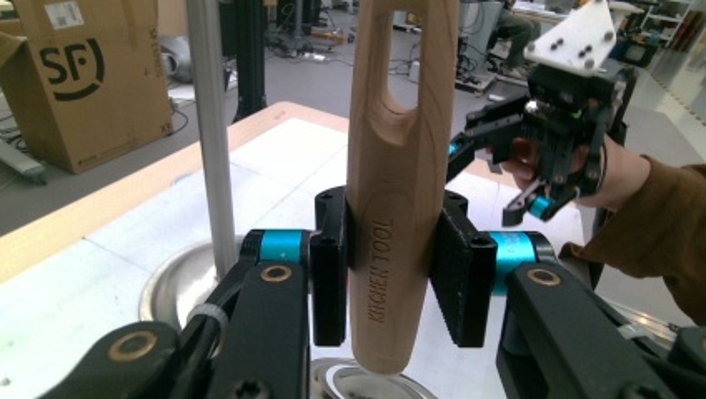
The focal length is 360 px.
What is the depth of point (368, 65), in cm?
8.0
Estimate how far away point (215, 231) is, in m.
0.289
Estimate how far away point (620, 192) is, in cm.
32.1
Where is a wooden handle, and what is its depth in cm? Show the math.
Position in the image: (398, 137)
Edges: (347, 182), (444, 188)
Size in pixels = sqrt((444 - 347)^2 + (188 - 182)^2) = 97 px
Physical size ≈ 2.4 cm
Distance from the camera = focal length * physical size / size in pixels = 360 * 2.4 / 97 = 8.9 cm
